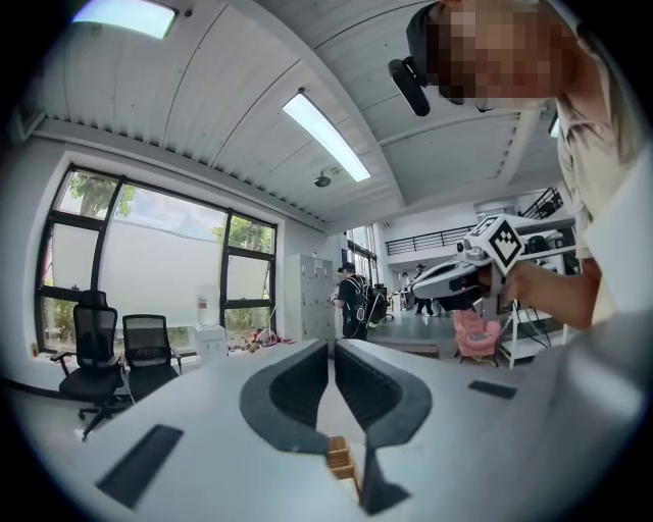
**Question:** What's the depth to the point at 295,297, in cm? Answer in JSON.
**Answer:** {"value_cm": 234.3}

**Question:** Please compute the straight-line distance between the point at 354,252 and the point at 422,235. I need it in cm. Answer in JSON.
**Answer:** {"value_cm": 415.2}

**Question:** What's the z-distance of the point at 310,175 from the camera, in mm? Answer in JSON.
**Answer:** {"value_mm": 2117}

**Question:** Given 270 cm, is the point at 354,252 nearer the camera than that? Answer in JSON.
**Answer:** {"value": false}

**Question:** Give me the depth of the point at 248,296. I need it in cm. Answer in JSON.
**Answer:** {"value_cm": 236.3}

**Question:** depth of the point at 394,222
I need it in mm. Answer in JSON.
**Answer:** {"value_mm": 7809}

